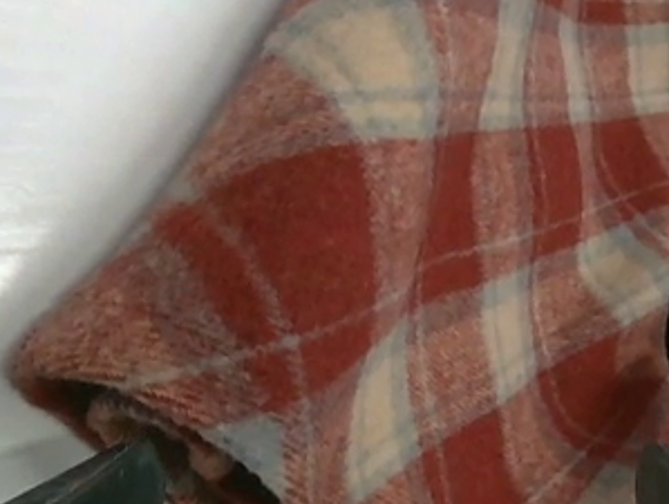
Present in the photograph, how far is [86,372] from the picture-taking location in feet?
0.500

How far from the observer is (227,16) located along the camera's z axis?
22.9 cm

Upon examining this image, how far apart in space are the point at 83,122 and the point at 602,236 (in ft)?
0.823

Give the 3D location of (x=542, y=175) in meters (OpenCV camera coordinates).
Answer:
(0.077, -0.028, 0.324)

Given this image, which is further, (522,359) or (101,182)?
(522,359)

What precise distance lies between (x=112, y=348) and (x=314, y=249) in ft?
0.152

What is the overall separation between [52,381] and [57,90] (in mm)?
59

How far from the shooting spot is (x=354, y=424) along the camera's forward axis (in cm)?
21.5

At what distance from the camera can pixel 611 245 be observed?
14.94 inches

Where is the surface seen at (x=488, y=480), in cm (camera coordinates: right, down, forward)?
(5.1, 7.5, 28.1)

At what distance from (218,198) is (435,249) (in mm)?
98

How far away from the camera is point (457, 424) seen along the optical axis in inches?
10.62

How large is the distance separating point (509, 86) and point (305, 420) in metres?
0.169

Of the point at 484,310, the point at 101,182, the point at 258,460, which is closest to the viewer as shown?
the point at 258,460

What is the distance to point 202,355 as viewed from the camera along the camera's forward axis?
0.523ft

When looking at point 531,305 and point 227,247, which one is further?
point 531,305

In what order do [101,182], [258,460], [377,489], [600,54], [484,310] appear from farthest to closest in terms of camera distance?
[600,54]
[484,310]
[377,489]
[101,182]
[258,460]

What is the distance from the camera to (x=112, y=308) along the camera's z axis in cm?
16.1

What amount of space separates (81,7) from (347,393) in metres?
0.098

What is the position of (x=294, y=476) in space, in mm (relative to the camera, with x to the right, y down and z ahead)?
(-8, 43, 167)

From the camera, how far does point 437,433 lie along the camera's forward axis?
0.259 meters

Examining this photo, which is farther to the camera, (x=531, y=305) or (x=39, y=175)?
(x=531, y=305)

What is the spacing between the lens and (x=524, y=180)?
1.024 ft
